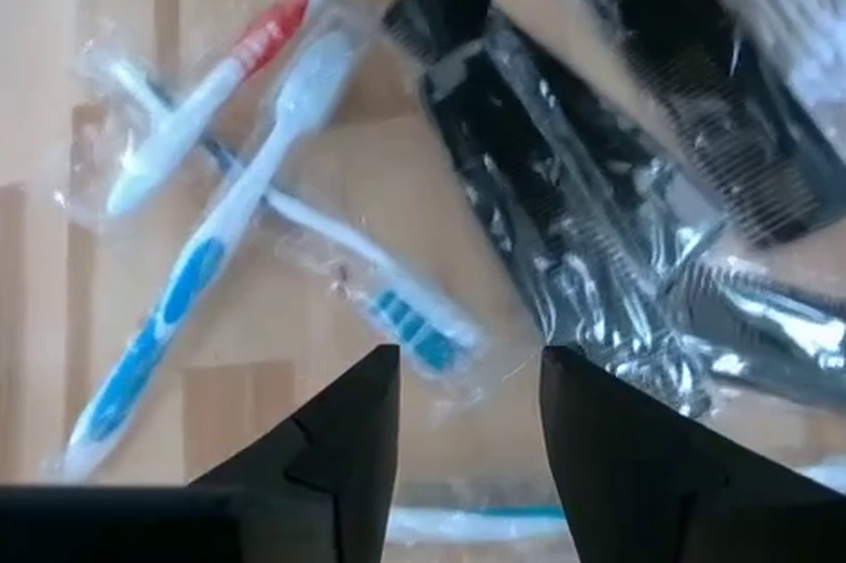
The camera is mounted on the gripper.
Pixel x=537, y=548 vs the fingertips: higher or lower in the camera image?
Lower.
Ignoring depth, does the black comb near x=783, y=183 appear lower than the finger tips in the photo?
No.
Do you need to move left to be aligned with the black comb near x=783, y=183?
No.
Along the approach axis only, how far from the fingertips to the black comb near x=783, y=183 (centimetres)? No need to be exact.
6
